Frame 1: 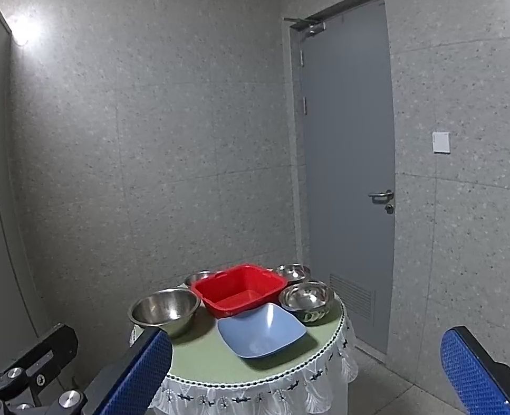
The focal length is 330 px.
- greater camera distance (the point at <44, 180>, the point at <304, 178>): The point at <304, 178>.
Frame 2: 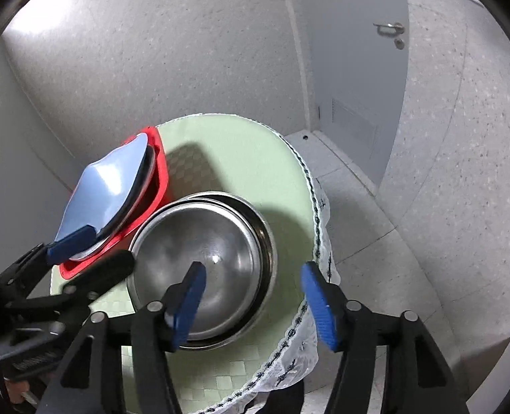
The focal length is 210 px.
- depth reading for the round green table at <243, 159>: 1.0 feet.
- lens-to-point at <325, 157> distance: 5.0 feet.
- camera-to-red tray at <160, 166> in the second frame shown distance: 0.7 feet.
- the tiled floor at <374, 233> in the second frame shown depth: 3.6 feet.
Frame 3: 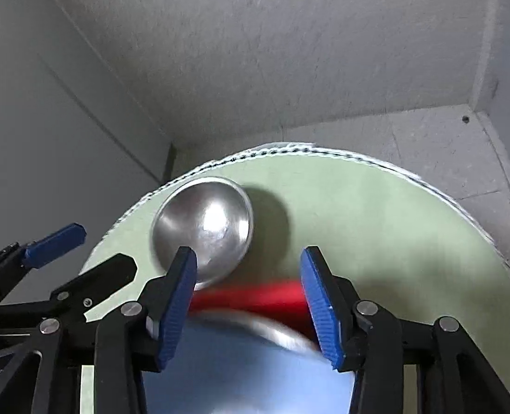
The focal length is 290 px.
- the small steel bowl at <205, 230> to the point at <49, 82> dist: 3.7 feet.
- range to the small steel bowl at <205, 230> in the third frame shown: 1.0 feet.
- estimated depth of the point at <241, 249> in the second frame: 0.5 feet.
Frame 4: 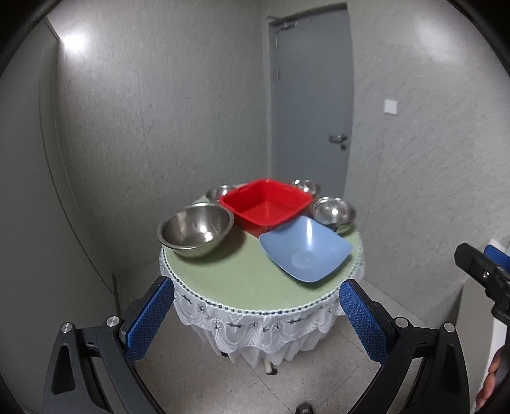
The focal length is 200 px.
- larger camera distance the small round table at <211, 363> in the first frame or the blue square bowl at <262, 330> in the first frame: The blue square bowl.
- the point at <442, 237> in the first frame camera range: 4.1 feet.
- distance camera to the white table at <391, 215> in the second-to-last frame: 0.8 feet.
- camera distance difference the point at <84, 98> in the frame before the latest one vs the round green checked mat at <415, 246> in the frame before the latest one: 2.8 feet.
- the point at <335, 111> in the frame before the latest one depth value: 4.8 feet.
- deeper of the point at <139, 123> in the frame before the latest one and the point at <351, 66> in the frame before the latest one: The point at <139, 123> in the frame before the latest one.
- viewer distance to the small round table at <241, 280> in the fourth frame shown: 2.1 feet.
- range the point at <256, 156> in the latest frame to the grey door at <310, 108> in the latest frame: 2.6 feet.
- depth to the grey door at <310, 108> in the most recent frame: 5.0 feet.
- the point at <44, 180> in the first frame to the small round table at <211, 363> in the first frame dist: 5.2 feet.
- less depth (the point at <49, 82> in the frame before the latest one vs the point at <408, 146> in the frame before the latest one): The point at <49, 82> in the frame before the latest one.
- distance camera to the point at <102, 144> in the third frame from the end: 4.0 feet.
